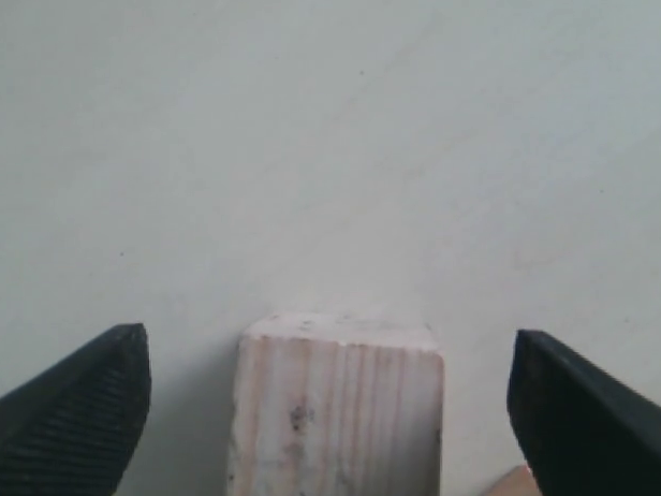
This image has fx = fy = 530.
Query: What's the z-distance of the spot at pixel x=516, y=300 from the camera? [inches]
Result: It's 6.4 inches away.
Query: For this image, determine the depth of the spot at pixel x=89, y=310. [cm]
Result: Somewhere near 17.6 centimetres.
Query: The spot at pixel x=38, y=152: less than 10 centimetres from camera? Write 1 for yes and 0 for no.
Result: 0
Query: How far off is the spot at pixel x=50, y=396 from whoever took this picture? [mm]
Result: About 85 millimetres from the camera.
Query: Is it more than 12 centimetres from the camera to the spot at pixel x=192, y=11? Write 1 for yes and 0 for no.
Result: 1
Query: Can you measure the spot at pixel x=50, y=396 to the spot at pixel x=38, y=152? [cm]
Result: Roughly 12.1 centimetres in a straight line.
